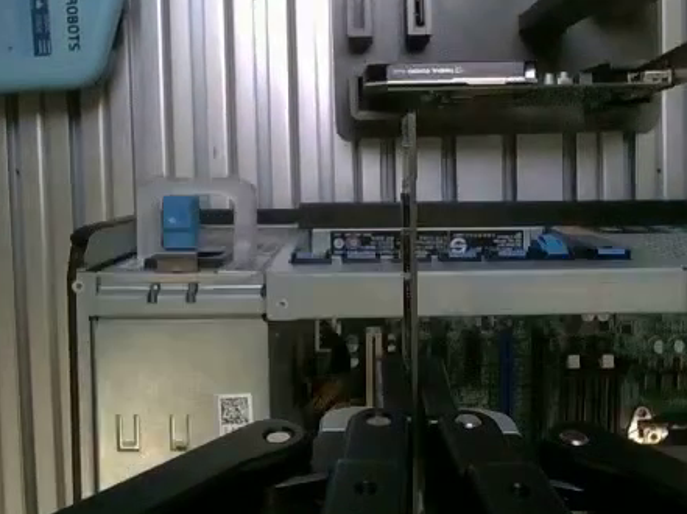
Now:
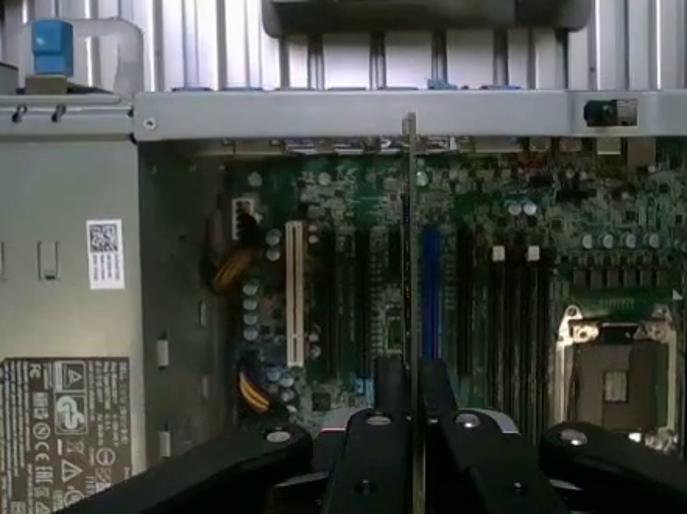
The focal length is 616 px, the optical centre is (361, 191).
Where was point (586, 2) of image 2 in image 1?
[655, 106]
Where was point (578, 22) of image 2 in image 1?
[647, 125]
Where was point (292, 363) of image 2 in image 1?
hidden
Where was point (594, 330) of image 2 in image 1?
[664, 432]
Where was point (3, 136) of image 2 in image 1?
[139, 315]
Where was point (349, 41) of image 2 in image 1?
[422, 144]
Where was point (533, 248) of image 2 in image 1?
[607, 356]
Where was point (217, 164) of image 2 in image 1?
hidden
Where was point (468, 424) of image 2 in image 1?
on the gripper
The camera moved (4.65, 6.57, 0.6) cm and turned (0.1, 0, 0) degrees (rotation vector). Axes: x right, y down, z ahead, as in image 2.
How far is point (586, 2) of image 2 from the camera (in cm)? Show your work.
Match in image 1: (655, 106)
Lens distortion: small
Without the rotation = (655, 106) rotated by (-0.1, 0, 0) degrees = (655, 107)
Parallax in y = 107 - 2 = 105 px
Pixels from centre = 107 - 191 = -84 px
Depth = (focal length * move down - pixels from centre * move ahead) / parallax = (616 * 6.57 - (-84) * 0.6) / 105 = (4047.12 - (-50.4)) / 105 = 4097.52 / 105 = 39.0 cm
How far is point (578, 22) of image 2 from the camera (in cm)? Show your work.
Match in image 1: (647, 125)
Lens distortion: small
Without the rotation = (647, 125) rotated by (-0.1, 0, 0) degrees = (647, 126)
Parallax in y = 126 - 22 = 104 px
Pixels from centre = 126 - 191 = -65 px
Depth = (focal length * move down - pixels from centre * move ahead) / parallax = (616 * 6.57 - (-65) * 0.6) / 104 = (4047.12 - (-39)) / 104 = 4086.12 / 104 = 39.3 cm
